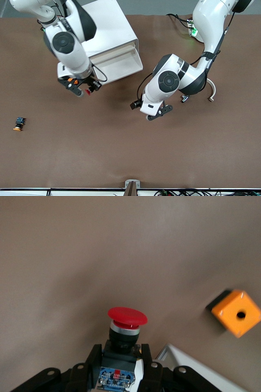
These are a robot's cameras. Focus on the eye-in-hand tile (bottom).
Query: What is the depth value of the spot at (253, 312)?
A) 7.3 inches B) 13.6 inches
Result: B)
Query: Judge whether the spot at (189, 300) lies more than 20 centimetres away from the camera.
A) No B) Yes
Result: B)
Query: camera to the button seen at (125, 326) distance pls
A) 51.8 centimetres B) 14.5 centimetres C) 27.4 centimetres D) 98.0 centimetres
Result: B)
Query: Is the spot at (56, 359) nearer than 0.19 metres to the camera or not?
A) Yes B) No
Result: B)
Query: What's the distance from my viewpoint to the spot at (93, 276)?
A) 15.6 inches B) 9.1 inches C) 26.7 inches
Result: A)
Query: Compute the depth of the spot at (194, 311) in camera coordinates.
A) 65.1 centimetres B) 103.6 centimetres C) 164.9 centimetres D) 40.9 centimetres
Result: D)
